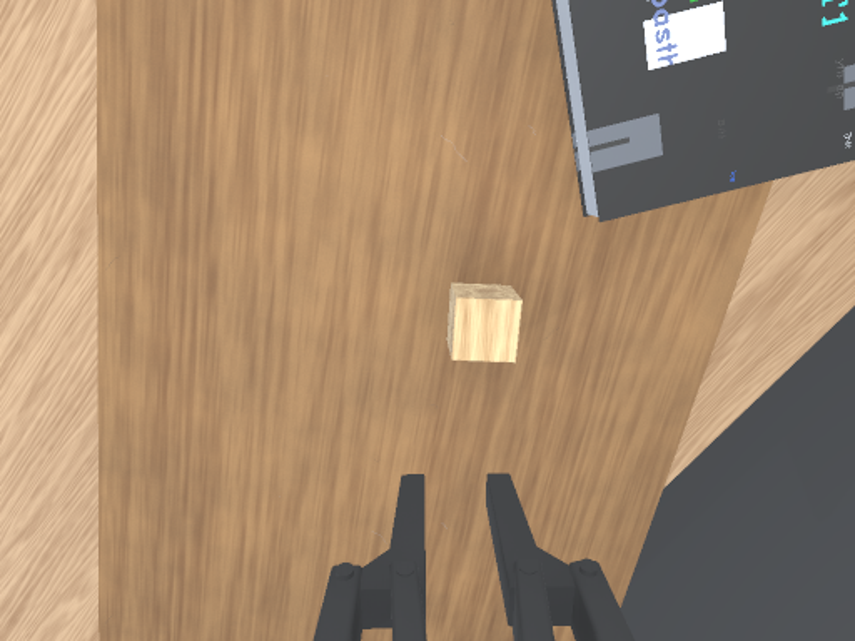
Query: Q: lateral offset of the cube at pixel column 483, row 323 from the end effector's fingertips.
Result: Right 2 cm
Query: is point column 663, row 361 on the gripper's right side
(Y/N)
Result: Y
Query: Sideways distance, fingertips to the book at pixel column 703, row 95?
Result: Right 13 cm
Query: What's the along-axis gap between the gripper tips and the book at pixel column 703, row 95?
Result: About 12 cm
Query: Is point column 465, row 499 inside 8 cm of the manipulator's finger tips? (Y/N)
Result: N
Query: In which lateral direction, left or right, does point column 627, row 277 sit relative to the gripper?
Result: Right
